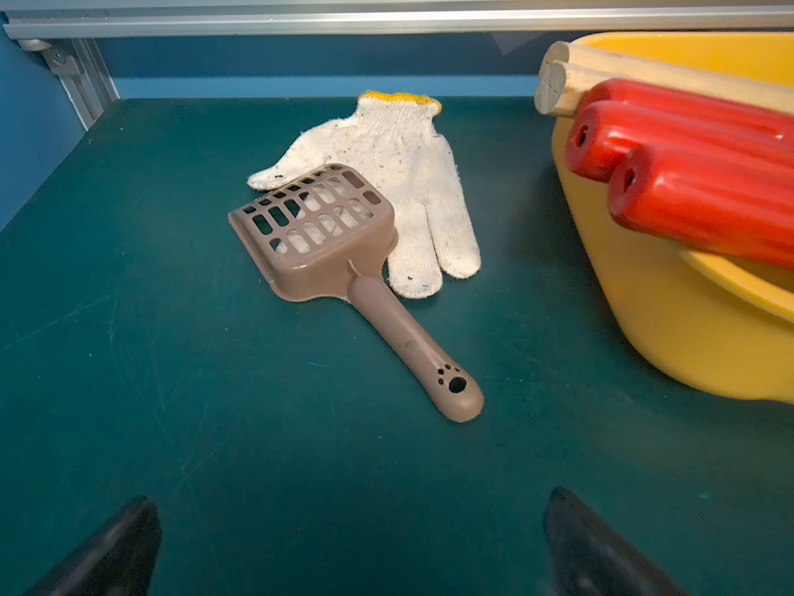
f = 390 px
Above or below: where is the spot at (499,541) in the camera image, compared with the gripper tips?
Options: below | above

below

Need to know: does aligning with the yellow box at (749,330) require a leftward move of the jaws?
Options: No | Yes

No

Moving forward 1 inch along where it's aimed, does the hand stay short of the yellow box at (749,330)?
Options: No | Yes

Yes

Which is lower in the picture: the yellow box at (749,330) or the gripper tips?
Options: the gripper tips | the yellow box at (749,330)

the gripper tips

